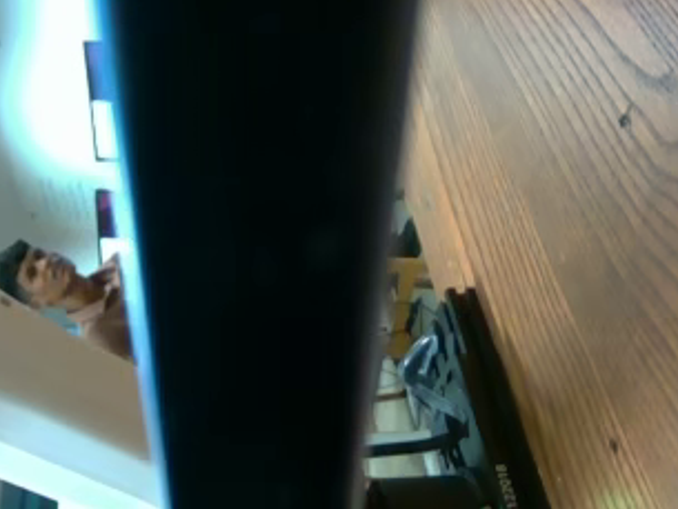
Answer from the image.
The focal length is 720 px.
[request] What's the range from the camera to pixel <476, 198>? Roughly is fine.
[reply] 19 in
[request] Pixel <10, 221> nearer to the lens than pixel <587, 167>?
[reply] no
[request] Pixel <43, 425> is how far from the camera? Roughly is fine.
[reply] 10 in
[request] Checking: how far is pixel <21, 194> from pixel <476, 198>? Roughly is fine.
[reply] 155 in
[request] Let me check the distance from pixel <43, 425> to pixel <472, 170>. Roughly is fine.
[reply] 13 in
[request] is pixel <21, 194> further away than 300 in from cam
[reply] no
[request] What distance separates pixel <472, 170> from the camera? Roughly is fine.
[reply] 19 in
